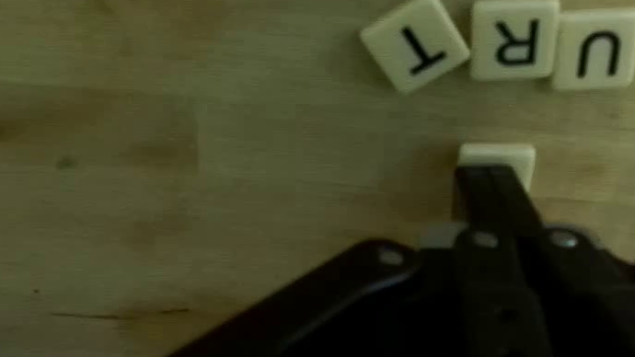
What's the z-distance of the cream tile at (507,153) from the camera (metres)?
0.167m
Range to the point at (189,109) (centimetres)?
16.4cm
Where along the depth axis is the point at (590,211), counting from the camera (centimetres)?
17.9cm
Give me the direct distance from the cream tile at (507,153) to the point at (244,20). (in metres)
0.072m
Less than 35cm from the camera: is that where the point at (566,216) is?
Yes
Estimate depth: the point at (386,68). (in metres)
0.151m
